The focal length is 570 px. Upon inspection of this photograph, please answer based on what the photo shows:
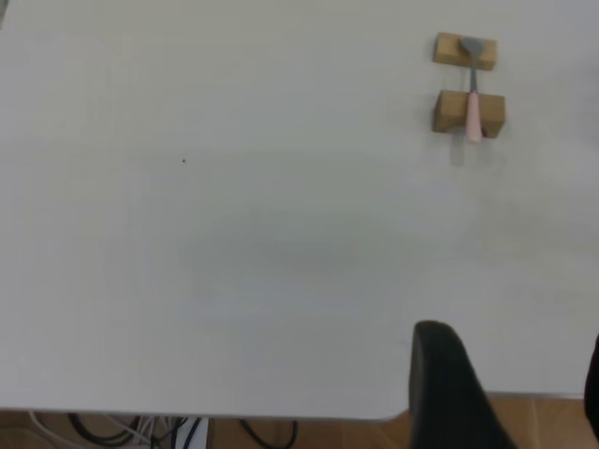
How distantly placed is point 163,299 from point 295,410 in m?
0.146

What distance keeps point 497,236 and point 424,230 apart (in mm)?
65

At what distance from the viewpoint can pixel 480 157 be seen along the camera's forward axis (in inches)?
21.97

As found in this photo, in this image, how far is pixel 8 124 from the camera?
57.6 centimetres

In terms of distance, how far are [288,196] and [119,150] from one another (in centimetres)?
17.4

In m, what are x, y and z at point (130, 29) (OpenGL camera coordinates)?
(-0.191, 0.221, -0.631)

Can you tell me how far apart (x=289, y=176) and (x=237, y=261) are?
0.100 m

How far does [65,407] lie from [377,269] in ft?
0.914

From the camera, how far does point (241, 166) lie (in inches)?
21.80

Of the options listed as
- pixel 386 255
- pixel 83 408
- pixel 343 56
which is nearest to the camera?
pixel 83 408

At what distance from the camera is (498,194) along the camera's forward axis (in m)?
0.540

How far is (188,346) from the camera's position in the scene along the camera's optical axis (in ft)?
1.565

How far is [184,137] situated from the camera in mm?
569

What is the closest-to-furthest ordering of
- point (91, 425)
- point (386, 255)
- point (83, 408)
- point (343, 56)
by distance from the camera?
1. point (83, 408)
2. point (386, 255)
3. point (343, 56)
4. point (91, 425)

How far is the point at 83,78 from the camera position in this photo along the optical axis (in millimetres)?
602

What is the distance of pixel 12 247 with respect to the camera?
1.696ft

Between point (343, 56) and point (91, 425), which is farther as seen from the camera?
point (91, 425)

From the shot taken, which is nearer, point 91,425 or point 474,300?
point 474,300

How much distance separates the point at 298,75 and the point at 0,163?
1.001 feet

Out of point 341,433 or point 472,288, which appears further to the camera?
point 341,433

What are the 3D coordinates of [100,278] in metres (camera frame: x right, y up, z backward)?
(-0.179, -0.041, -0.503)

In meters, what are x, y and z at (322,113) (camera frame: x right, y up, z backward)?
(0.017, 0.120, -0.582)

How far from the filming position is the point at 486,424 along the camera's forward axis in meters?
0.084
